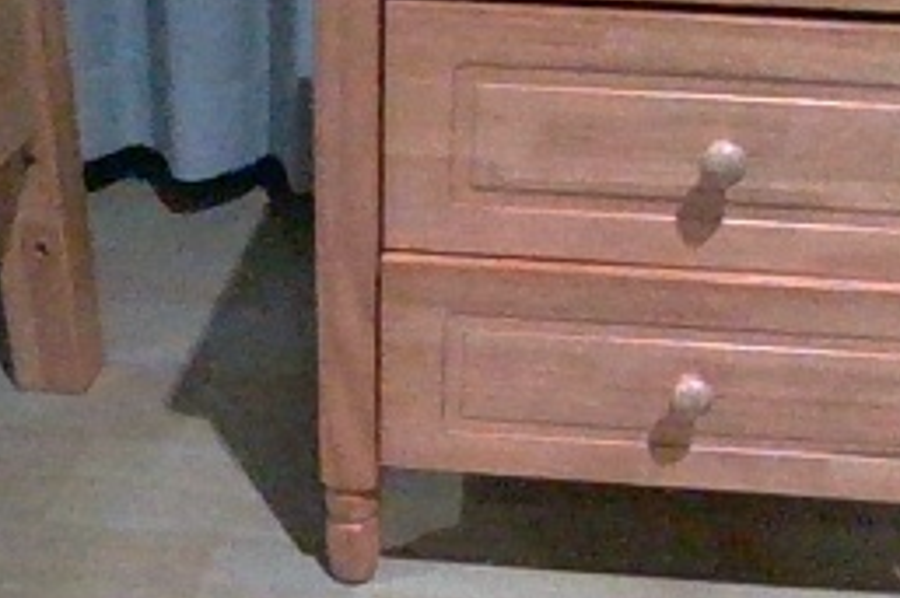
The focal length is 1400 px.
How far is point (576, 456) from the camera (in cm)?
83.8
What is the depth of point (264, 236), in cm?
140.1
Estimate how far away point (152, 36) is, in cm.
123.3
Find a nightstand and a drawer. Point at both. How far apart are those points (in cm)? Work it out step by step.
Nightstand: pixel (737, 96), depth ≈ 72.0 cm
Drawer: pixel (551, 131), depth ≈ 73.7 cm
Offset across the image ≈ 9.5 cm
Depth offset = 73.7 − 72.0 = 1.7 cm
Distance = √(offset across the image² + depth offset²) = √(9.5² + 1.7²) = 9.7 cm
